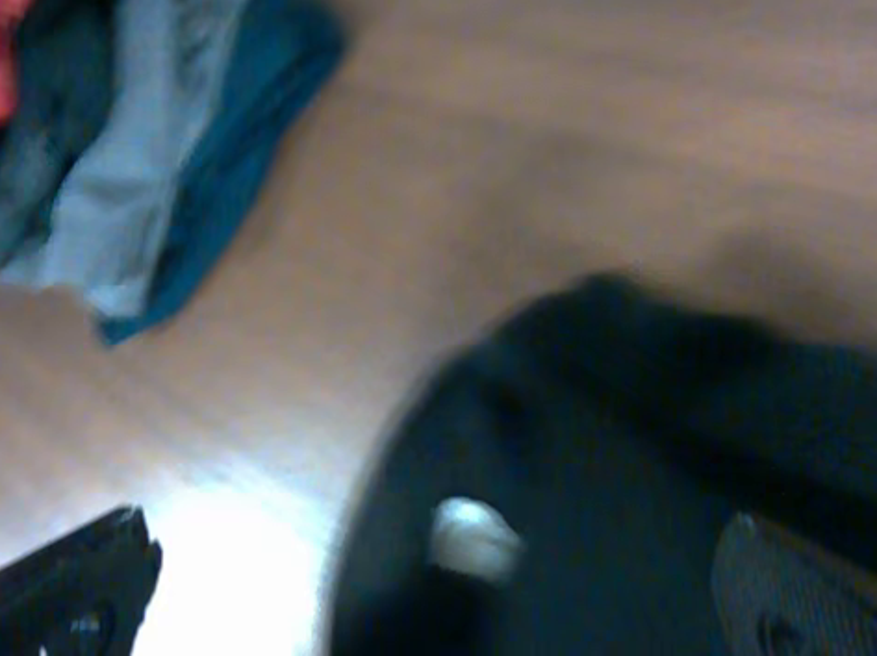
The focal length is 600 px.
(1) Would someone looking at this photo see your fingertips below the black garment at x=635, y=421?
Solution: Yes.
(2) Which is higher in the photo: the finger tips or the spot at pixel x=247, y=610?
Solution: The finger tips are higher in the photo.
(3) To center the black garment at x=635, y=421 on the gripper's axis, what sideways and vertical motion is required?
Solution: To center the black garment at x=635, y=421 on the tool axis, the gripper moves 7.4 cm to the right and 5.6 cm down.
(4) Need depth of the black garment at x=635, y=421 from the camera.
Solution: I'd say 22.4 cm.
